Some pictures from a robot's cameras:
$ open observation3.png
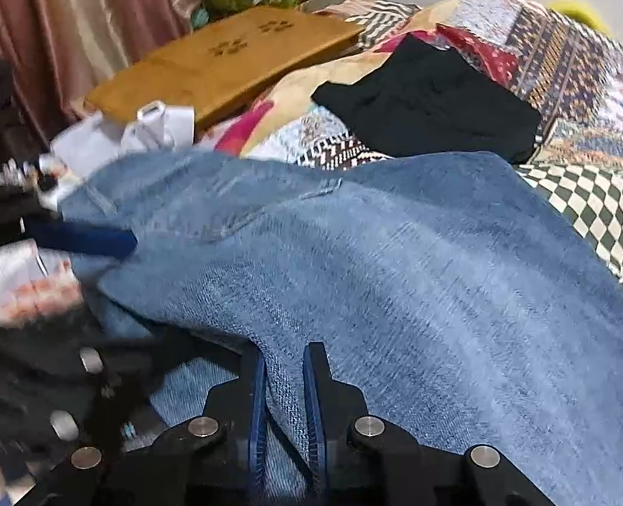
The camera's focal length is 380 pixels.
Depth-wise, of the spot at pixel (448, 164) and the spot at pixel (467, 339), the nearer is the spot at pixel (467, 339).
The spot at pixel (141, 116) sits fifty centimetres from the camera.
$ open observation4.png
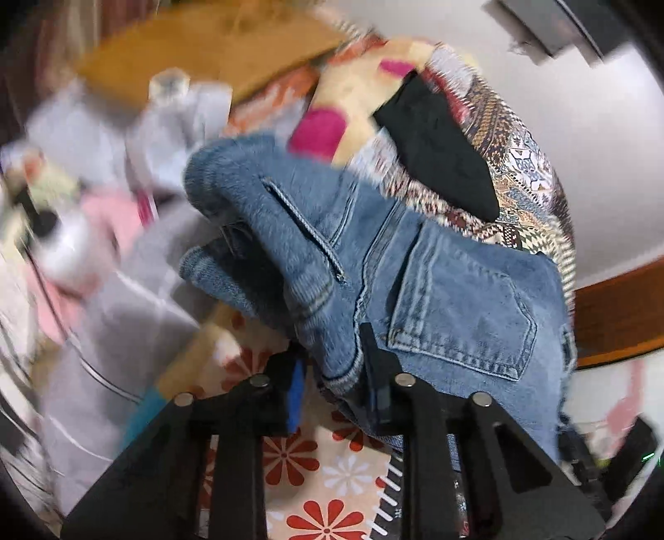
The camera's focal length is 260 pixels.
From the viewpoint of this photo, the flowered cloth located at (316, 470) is ten centimetres away.
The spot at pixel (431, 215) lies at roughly thirty-one centimetres from the camera.
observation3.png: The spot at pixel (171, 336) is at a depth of fourteen centimetres.
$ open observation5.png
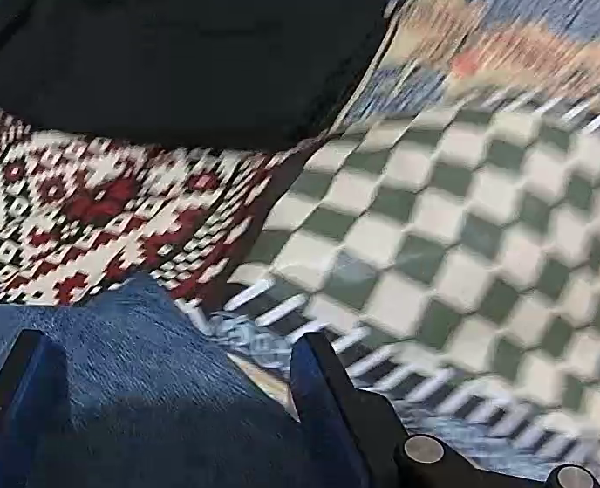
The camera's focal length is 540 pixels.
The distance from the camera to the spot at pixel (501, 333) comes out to seventeen centimetres.
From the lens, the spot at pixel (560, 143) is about seventeen centimetres away.
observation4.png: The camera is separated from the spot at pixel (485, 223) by thirty-three centimetres.
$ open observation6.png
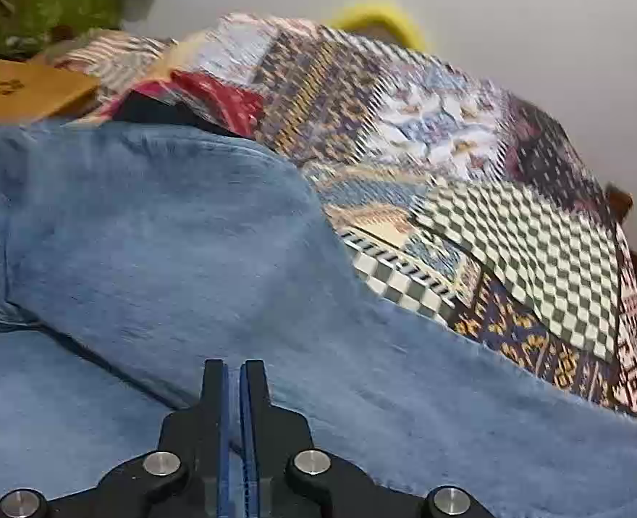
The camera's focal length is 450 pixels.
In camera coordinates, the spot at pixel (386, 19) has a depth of one hundred twenty-eight centimetres.
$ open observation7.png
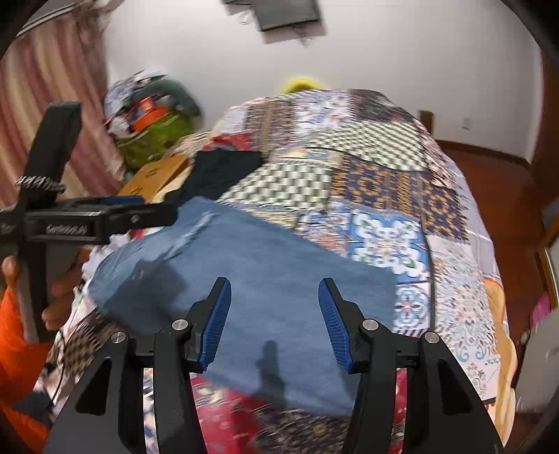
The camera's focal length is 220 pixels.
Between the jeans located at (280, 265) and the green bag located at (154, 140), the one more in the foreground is the jeans.
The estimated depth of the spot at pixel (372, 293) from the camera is twenty-one centimetres.
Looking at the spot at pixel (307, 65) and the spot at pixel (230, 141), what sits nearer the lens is the spot at pixel (230, 141).
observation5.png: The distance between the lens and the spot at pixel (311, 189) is eighteen centimetres.
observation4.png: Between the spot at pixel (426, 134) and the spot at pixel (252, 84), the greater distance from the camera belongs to the spot at pixel (426, 134).
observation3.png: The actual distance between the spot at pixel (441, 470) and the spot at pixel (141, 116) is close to fifty-eight centimetres.
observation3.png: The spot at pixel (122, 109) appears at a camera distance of fifty-five centimetres.
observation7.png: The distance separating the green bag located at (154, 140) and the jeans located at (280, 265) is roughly one hundred sixty-one centimetres.
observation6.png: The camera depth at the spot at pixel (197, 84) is sixty-one centimetres.
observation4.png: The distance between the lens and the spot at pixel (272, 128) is twenty-five centimetres.
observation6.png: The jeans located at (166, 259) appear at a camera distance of nineteen centimetres.
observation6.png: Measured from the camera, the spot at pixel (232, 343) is seventeen centimetres away.
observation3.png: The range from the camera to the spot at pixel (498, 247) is nineteen centimetres.
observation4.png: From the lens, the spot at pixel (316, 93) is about twenty-eight centimetres away.
